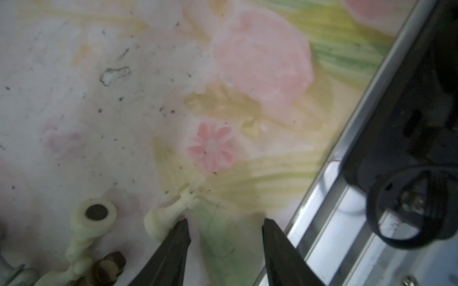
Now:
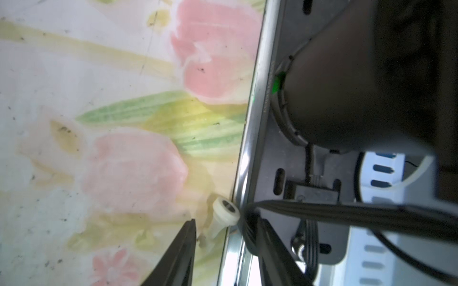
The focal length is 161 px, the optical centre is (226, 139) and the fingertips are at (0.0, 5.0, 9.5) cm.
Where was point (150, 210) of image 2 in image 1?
[265, 101]
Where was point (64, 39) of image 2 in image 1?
out of view
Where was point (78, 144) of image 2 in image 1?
[224, 9]
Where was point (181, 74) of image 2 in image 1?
out of view
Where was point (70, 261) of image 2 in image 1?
[180, 116]
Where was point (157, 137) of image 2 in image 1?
[296, 34]
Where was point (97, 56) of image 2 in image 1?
out of view
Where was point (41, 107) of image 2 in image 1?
out of view
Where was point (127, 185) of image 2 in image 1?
[253, 68]
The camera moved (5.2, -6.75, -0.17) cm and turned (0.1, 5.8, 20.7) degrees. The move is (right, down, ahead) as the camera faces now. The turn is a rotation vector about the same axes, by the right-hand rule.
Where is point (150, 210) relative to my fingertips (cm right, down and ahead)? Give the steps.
Match in image 1: (265, 101)
Lens distortion: small
Without the rotation = (265, 101) rotated by (-0.1, -5.8, -20.7) degrees = (233, 94)
Disparity in y = 94 - 210 = -116 px
Pixels from centre = 94 - 139 = -45 px
Depth = (focal length * move down - pixels from centre * move ahead) / disparity = (161 * (-6.75) - (-45) * (-0.17)) / (-116) = (-1086.75 - 7.65) / (-116) = -1094.4 / (-116) = 9.4 cm
Right of the camera ~ -4.5 cm
Down from the camera ~ 3.9 cm
Offset = (right, down, depth) - fingertips = (-4.5, 3.9, 9.4) - (0.0, 5.0, 9.5) = (-4.5, -1.1, -0.1) cm
Between the fingers? maybe
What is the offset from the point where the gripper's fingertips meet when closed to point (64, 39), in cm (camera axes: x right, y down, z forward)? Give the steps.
Match in image 1: out of view, so can't triangulate
Estimated depth ~ 9.3 cm
Right of the camera ~ -9.4 cm
Down from the camera ~ -5.5 cm
Offset = (right, down, depth) - fingertips = (-9.4, -5.5, 9.3) - (0.0, 5.0, 9.5) = (-9.4, -10.5, -0.2) cm
Between the fingers? no
